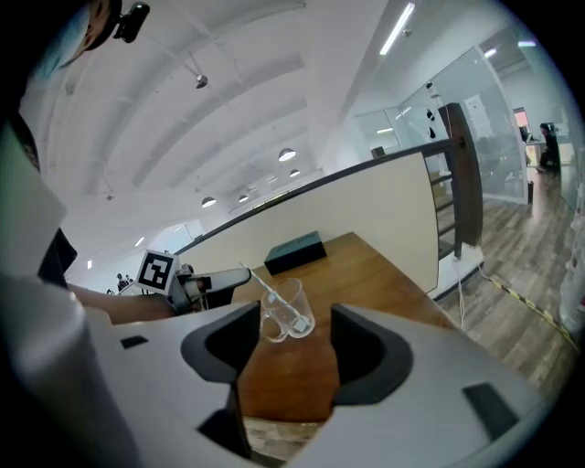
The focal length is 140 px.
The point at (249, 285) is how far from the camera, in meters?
0.542
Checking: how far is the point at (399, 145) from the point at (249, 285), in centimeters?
443.4
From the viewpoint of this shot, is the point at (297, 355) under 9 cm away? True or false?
False.
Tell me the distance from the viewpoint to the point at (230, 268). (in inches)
28.7
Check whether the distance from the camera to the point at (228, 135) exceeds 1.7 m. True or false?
True.
